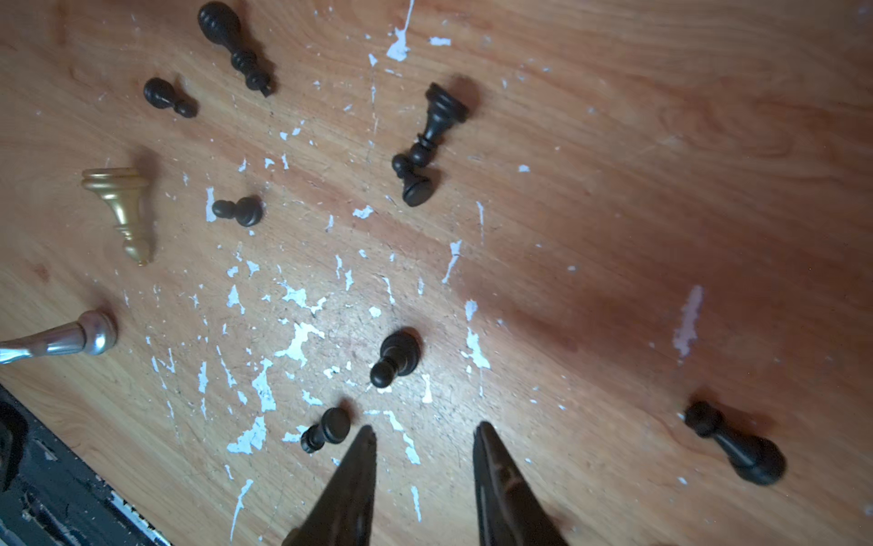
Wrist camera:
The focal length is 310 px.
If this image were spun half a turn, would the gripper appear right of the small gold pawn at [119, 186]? no
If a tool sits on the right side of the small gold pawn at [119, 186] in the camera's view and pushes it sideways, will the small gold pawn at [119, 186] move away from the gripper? yes
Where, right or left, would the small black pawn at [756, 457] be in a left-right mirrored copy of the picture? left
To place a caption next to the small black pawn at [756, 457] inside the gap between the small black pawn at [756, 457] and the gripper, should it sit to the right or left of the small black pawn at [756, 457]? left
